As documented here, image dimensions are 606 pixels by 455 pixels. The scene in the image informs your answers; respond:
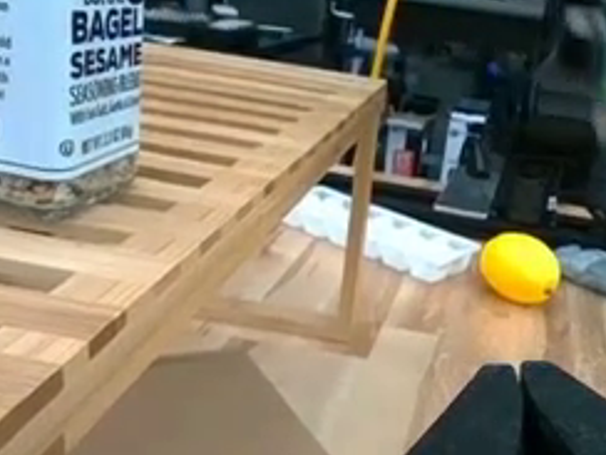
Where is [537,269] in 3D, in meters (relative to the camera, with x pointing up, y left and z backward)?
(-0.033, -0.182, -0.604)

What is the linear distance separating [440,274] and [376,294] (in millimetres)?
73

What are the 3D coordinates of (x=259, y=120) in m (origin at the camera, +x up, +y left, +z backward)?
(0.043, 0.016, -0.337)

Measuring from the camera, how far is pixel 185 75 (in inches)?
16.80

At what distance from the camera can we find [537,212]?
73.8 cm

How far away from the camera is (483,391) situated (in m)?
0.088

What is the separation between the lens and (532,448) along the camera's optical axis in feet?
0.267

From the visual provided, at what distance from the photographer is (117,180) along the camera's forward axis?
217 millimetres

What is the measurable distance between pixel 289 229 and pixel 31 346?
22.99 inches

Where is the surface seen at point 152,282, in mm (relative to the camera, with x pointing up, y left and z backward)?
(-11, 30, -171)

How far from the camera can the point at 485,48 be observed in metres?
1.257

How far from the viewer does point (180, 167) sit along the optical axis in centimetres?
25.8

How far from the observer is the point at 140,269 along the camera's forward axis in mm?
176

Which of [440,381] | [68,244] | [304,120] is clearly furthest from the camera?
[440,381]

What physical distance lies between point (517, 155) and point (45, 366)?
2.113 feet

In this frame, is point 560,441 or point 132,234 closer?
point 560,441

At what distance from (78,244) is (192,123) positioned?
0.146 m

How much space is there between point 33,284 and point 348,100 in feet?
0.855

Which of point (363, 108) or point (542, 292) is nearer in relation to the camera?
point (363, 108)

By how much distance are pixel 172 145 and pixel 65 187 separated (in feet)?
0.302

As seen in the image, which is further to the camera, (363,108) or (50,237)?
(363,108)

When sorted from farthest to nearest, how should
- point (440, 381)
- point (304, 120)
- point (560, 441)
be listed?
1. point (440, 381)
2. point (304, 120)
3. point (560, 441)

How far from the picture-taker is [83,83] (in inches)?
7.56
